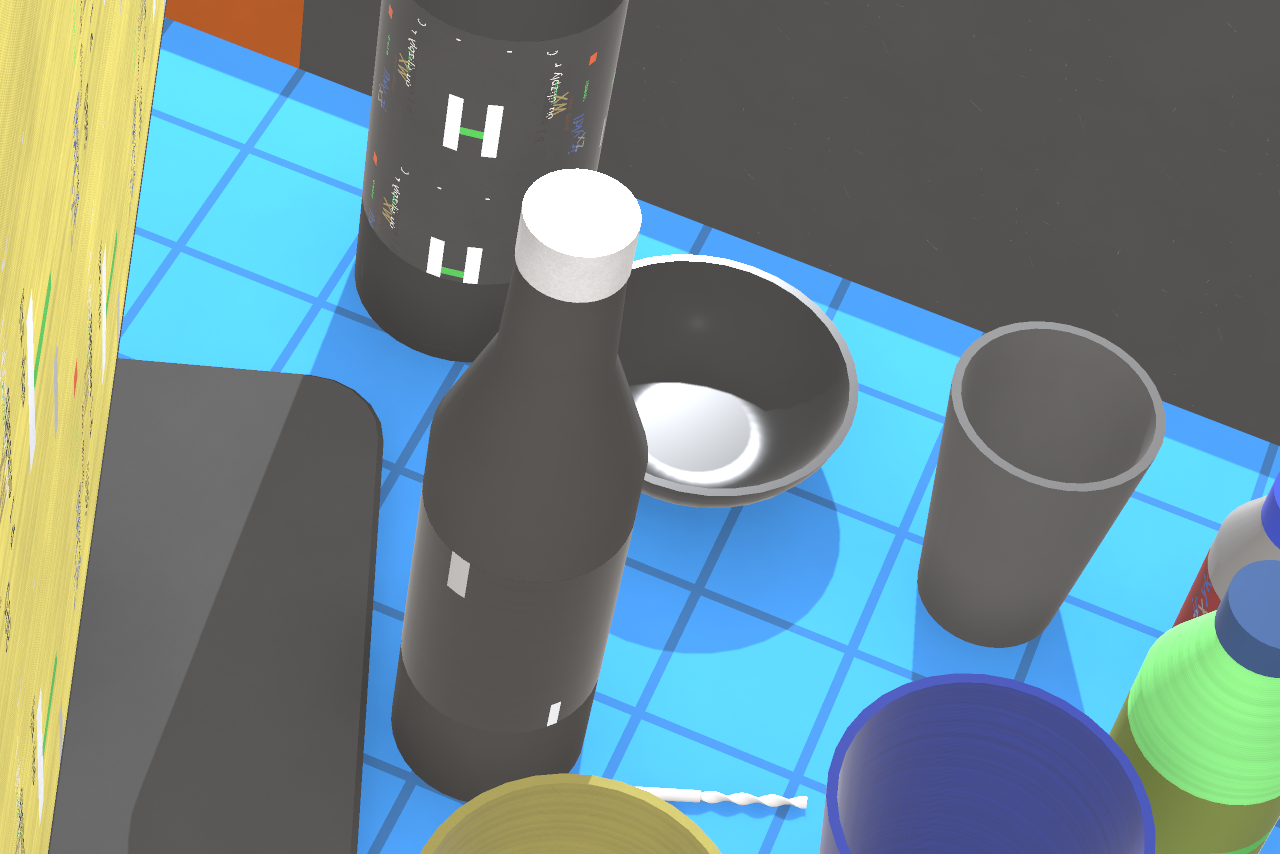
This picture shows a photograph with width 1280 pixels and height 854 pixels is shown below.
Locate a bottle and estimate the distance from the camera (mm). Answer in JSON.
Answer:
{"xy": [526, 508], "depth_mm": 804}

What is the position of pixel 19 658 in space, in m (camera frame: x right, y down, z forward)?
(-0.129, 0.048, 0.630)

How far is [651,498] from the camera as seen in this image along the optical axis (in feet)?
3.269

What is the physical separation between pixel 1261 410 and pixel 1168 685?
26.77 inches

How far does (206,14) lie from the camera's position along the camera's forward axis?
7.400ft

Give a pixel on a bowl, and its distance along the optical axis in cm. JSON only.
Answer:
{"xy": [731, 380], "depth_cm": 102.8}

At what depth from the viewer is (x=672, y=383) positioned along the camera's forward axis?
1.023 metres

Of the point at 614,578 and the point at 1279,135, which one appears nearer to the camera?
the point at 614,578

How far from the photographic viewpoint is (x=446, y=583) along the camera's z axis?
84.0 centimetres

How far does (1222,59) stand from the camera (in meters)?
1.351

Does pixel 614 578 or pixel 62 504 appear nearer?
pixel 62 504

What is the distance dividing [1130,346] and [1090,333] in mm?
569

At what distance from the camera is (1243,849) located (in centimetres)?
87.0

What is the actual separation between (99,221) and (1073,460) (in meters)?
0.353

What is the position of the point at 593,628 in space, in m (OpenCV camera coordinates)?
(-0.013, 0.057, 0.859)

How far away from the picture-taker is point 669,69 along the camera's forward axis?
58.30 inches

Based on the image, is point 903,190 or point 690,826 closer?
point 690,826

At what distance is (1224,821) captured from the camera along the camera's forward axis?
85.3 cm

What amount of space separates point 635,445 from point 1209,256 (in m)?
0.683
